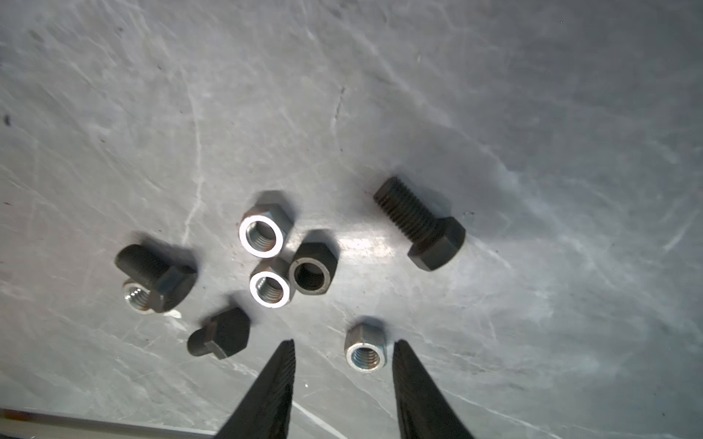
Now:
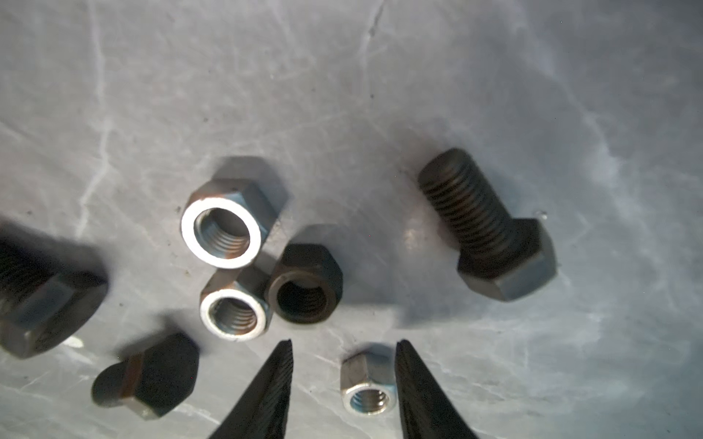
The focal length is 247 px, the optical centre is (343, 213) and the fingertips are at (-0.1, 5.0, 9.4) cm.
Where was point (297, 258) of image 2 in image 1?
[305, 250]
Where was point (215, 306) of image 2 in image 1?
[258, 283]
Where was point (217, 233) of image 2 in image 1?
[259, 237]
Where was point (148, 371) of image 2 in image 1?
[221, 327]
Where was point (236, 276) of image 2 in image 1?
[270, 264]
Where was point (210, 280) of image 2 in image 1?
[255, 268]
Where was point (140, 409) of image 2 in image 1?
[217, 350]
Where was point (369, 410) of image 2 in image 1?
[366, 366]
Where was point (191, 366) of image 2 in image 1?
[245, 330]
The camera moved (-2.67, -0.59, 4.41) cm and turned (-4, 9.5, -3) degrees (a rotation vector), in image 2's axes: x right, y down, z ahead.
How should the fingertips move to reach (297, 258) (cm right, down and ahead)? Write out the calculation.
Same point in image 1: (305, 250)
Lens distortion: small
Corrected for the turn = (305, 250) rotated by (4, -9.5, 3) degrees = (261, 230)
Disparity in x = 261 - 297 = -36 px
Pixels from centre = 261 - 343 = -82 px
Depth = (focal length * move right - pixels from centre * move ahead) / disparity = (247 * (-2.67) - (-82) * 4.41) / (-36) = (-659.49 - (-361.62)) / (-36) = -297.87 / (-36) = 8.3 cm
Right of the camera = (x - centre x) * depth / focal length = (297 - 343) * 8.3 / 247 = -1.5 cm
Down from the camera = (y - centre y) * depth / focal length = (258 - 213) * 8.3 / 247 = 1.5 cm
From the fingertips = (right, down, depth) - fingertips = (-1.5, 1.5, 8.3) - (-0.1, 5.0, 9.4) = (-1.4, -3.5, -1.1) cm
Is that point where the fingertips would close? no
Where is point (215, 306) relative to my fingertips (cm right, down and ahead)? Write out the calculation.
Same point in image 1: (258, 283)
Lens distortion: small
Corrected for the turn = (258, 283) rotated by (4, -9.5, 3) degrees = (208, 263)
Disparity in y = 263 - 306 = -43 px
Pixels from centre = 263 - 213 = 50 px
Depth = (focal length * move down - pixels from centre * move ahead) / disparity = (247 * (-0.59) - 50 * 4.41) / (-43) = (-145.73 - 220.5) / (-43) = -366.23 / (-43) = 8.5 cm
Right of the camera ≈ -4.4 cm
Down from the camera ≈ 3.0 cm
From the fingertips = (right, down, depth) - fingertips = (-4.4, 3.0, 8.5) - (-0.1, 5.0, 9.4) = (-4.3, -2.0, -0.9) cm
Is that point where the fingertips would close? no
